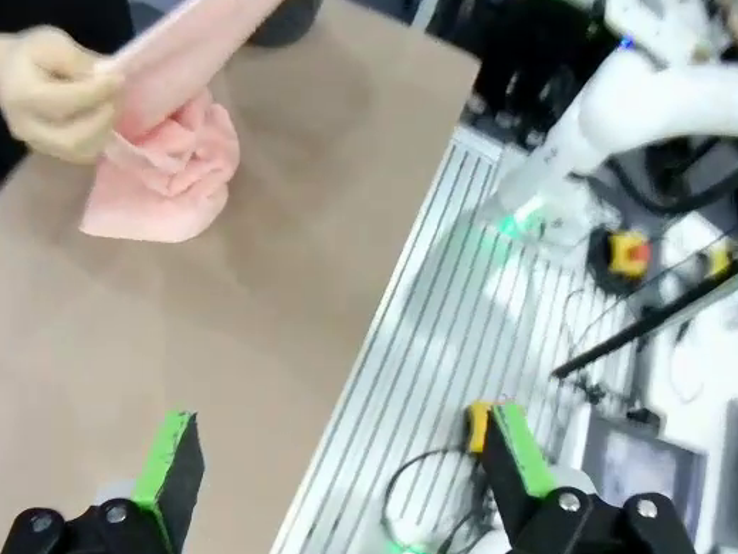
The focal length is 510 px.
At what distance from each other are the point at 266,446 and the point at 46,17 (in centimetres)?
68.2

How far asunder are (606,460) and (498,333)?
0.310 metres

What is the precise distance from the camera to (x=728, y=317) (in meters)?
1.037

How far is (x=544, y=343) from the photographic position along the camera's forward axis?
0.941m

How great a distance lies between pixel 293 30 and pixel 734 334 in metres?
1.197

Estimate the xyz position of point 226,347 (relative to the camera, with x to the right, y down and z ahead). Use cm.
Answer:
(-18.4, 9.1, 64.4)

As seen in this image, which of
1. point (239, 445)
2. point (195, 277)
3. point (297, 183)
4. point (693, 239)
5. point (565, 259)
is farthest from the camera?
point (693, 239)

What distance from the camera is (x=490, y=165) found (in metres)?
1.097

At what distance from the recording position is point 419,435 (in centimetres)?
80.8

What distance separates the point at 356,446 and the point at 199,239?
394 millimetres

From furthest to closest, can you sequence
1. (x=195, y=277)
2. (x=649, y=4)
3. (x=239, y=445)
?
(x=649, y=4)
(x=195, y=277)
(x=239, y=445)

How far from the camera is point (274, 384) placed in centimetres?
64.1

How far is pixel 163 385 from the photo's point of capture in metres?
0.601

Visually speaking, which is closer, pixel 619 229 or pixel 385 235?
pixel 385 235

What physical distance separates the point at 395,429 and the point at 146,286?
1.443 feet

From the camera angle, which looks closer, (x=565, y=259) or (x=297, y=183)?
(x=297, y=183)

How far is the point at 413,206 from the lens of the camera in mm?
815

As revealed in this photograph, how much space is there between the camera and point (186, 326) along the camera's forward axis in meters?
0.640

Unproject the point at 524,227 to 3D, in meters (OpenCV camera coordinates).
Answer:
(0.317, -0.099, 1.016)

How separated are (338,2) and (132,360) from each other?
843mm

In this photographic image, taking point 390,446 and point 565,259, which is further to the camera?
point 565,259

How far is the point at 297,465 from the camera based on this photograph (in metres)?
0.606

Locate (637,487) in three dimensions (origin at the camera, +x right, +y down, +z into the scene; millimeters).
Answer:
(497, 384, 804)
